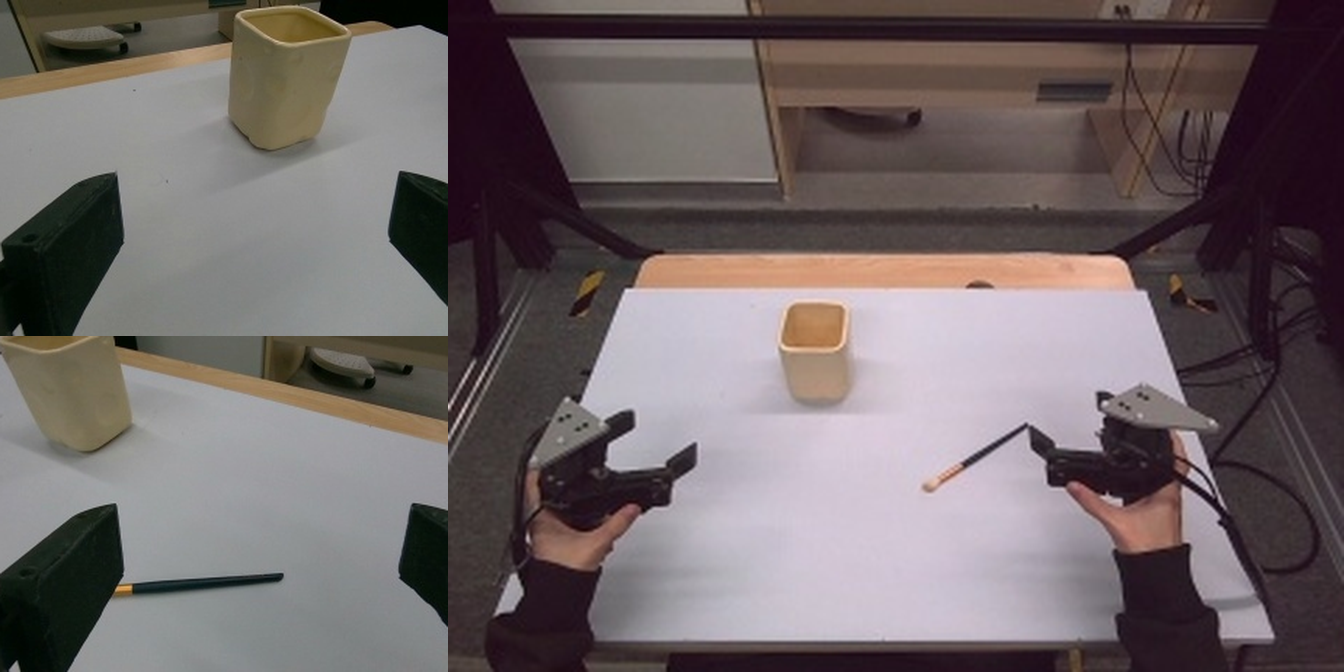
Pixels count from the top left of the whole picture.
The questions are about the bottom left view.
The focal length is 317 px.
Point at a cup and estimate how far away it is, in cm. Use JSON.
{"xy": [67, 381], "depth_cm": 27.8}
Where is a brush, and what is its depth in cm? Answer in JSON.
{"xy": [205, 582], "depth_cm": 22.4}
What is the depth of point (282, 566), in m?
0.237
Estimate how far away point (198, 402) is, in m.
0.417
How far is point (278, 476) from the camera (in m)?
0.310
